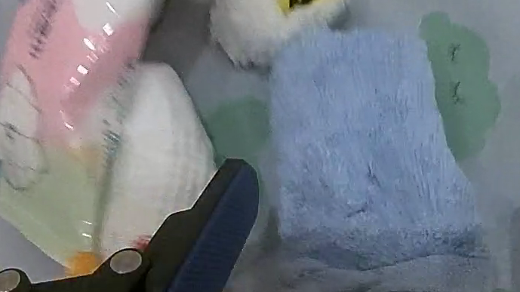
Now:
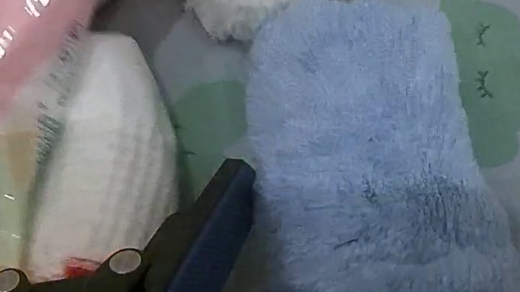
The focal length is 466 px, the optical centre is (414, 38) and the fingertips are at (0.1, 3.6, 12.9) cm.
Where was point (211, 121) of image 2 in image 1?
[237, 130]
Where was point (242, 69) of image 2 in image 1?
[264, 87]
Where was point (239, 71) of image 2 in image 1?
[261, 89]
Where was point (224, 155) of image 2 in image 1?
[234, 158]
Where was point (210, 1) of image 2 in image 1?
[235, 35]
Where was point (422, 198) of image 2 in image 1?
[411, 177]
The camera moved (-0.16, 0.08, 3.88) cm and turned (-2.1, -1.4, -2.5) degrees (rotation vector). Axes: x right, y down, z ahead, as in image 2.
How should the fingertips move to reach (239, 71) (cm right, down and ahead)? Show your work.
In image 1: (261, 89)
Lens distortion: small
Corrected for the turn = (261, 89) rotated by (2.1, 1.4, 2.5) degrees = (272, 65)
Disparity in x = 272 - 239 = 33 px
Pixels from centre = 272 - 414 = -142 px
Depth = (focal length * move right - pixels from centre * move ahead) / disparity = (466 * (-0.16) - (-142) * 3.88) / 33 = (-74.56 - (-550.96)) / 33 = 476.4 / 33 = 14.4 cm
Right of the camera: about -5.7 cm
Down from the camera: about 1.1 cm
From the fingertips = (right, down, depth) - fingertips = (-5.7, 1.1, 14.4) - (0.1, 3.6, 12.9) = (-5.8, -2.5, 1.5) cm
Would closing now pinch that exact spot? no
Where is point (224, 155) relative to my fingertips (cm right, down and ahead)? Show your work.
In image 1: (234, 158)
Lens distortion: significant, but it mostly cancels in the depth
Corrected for the turn = (234, 158) rotated by (2.1, 1.4, 2.5) degrees = (244, 131)
Disparity in y = 131 - 155 = -24 px
Pixels from centre = 131 - 38 = 93 px
Depth = (focal length * move down - pixels from centre * move ahead) / disparity = (466 * 0.08 - 93 * 3.88) / (-24) = (37.28 - 360.84) / (-24) = -323.56 / (-24) = 13.5 cm
Right of the camera: about -6.0 cm
Down from the camera: about 3.7 cm
From the fingertips = (right, down, depth) - fingertips = (-6.0, 3.7, 13.5) - (0.1, 3.6, 12.9) = (-6.1, 0.1, 0.6) cm
Would closing now pinch that exact spot? no
